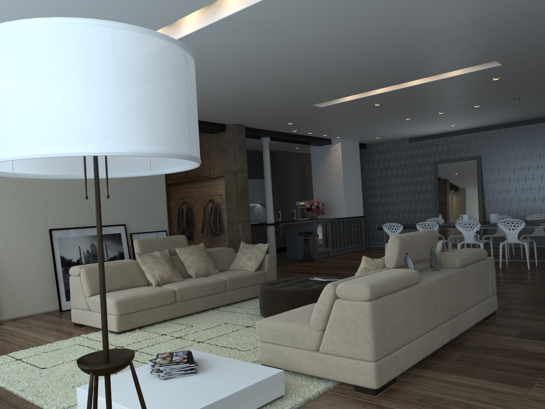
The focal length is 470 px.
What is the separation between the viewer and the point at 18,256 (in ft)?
20.4

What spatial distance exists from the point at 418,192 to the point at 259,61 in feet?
27.8

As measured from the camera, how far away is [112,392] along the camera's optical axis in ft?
9.06

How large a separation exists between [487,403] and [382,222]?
11094mm

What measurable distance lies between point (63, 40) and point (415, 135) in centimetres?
1213

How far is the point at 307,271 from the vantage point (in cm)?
908

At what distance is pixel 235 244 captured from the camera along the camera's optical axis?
952 centimetres

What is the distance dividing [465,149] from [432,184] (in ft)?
4.05

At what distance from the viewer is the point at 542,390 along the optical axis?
2864mm

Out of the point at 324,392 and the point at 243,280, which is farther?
the point at 243,280

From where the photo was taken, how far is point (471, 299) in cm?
426

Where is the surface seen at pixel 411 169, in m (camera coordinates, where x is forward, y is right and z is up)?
(13.03, 3.84, 0.98)

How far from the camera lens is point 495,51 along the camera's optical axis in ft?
19.2

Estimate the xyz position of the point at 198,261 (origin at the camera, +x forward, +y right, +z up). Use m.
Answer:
(6.22, -0.97, -0.75)

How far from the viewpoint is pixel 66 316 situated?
6.09m

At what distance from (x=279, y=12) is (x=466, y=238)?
226 inches

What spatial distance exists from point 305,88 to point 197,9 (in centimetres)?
310

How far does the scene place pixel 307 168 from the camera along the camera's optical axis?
15.0 m

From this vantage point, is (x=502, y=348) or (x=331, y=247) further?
(x=331, y=247)

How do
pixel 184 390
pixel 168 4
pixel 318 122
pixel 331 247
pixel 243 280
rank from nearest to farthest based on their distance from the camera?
pixel 184 390 → pixel 168 4 → pixel 243 280 → pixel 318 122 → pixel 331 247

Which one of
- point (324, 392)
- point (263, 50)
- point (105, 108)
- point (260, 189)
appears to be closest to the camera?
point (105, 108)

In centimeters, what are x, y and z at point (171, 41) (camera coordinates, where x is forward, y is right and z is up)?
(142, -31, 49)

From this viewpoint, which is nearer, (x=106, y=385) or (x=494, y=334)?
(x=106, y=385)
